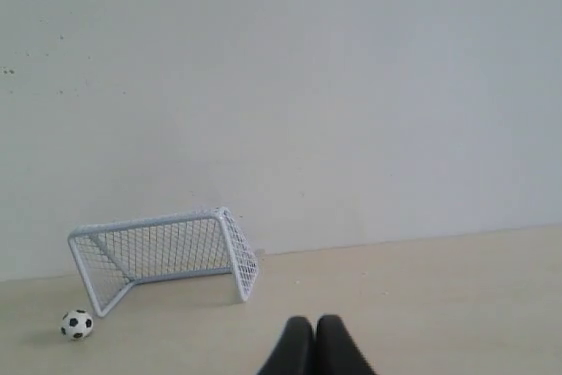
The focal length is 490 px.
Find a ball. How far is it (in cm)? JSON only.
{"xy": [76, 327], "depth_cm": 60.3}
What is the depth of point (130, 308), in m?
0.66
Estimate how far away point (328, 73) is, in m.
0.61
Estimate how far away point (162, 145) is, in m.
0.68
